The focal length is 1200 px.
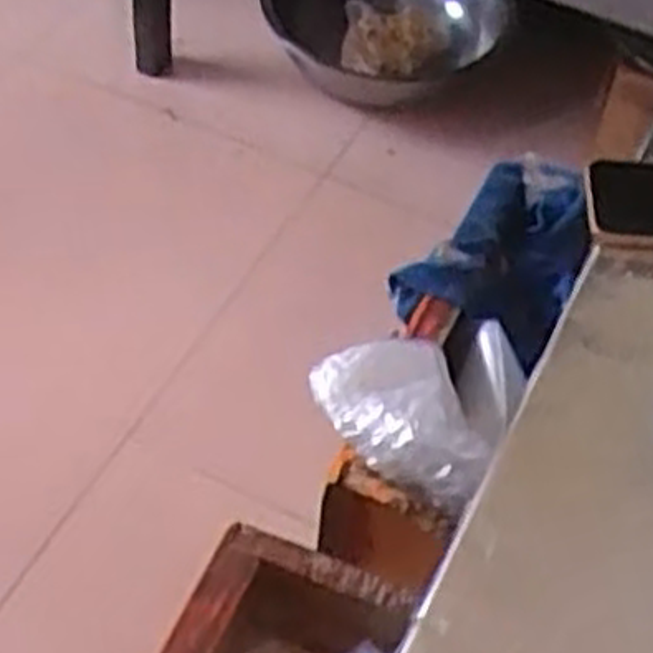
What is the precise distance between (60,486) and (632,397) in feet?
3.944

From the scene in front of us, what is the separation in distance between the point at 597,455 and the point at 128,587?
3.567 ft

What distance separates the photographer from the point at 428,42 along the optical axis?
2.360 m

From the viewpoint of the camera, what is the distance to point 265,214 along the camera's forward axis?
2102 millimetres

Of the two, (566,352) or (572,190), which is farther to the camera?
(572,190)

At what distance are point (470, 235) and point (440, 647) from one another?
37.2 centimetres

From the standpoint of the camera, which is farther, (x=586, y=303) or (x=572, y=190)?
(x=572, y=190)

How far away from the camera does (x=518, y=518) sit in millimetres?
676

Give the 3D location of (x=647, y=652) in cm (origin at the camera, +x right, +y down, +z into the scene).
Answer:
(16.7, 17.0, 61.8)

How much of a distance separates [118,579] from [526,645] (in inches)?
44.76

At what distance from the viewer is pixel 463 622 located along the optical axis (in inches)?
24.66

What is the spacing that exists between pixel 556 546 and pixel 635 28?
1.376 metres

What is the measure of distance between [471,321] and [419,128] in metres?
1.470

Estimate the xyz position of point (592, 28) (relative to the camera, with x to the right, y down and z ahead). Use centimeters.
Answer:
(43.0, -48.0, 192.5)

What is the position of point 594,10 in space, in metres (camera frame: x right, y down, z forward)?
(0.415, -0.489, 1.849)

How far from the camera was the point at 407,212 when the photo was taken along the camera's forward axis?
2100 millimetres

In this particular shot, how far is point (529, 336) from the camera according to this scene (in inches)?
34.91

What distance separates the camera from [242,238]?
2054 millimetres

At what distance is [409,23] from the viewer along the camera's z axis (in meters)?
2.384

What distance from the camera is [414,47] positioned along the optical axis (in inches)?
92.62
